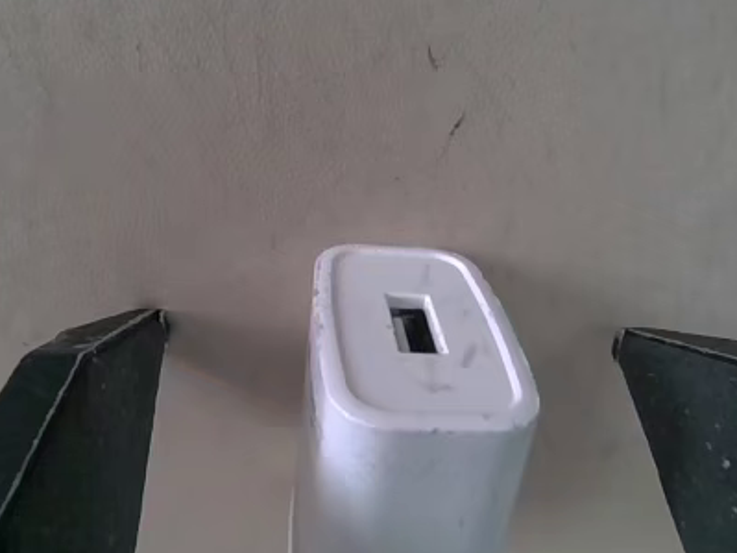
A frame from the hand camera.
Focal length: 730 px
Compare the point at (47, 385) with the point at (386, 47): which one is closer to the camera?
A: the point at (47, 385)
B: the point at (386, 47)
A
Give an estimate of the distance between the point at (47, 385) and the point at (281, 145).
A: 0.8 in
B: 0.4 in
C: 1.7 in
C
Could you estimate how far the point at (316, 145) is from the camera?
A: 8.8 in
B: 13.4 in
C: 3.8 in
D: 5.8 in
C
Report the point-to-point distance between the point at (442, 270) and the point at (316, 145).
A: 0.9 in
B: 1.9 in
A
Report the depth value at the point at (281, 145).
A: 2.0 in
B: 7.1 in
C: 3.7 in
C
